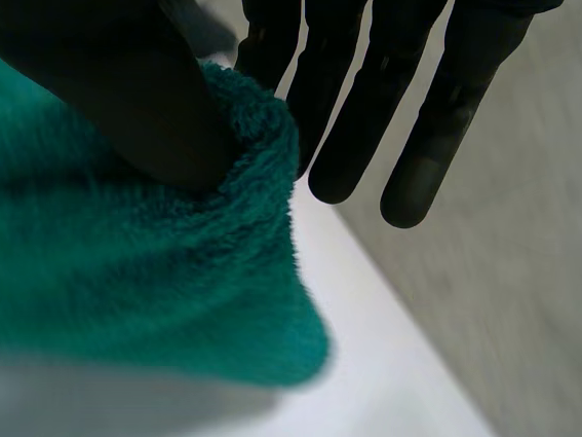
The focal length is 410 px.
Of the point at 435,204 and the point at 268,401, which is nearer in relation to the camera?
the point at 268,401

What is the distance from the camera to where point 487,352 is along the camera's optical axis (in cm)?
60.2

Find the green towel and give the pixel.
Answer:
[109, 270]

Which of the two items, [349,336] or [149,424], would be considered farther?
[349,336]

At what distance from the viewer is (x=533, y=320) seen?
57.5cm

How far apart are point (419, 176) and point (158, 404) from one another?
182mm

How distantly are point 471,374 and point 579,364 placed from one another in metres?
0.14

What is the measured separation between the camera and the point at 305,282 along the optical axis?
0.43m

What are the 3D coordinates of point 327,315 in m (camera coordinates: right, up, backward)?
(0.038, -0.101, -0.425)

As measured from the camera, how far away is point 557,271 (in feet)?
1.85

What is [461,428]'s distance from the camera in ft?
1.64

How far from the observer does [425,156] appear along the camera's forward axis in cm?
12.3

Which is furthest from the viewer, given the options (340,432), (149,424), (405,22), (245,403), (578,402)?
(578,402)

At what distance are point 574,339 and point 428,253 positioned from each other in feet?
0.71

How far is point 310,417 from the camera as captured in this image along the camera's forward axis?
0.30 meters

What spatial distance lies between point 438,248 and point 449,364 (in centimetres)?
17.7

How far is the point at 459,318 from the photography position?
2.039 feet

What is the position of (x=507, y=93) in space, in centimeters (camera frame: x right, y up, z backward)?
(31.9, 18.5, -59.9)
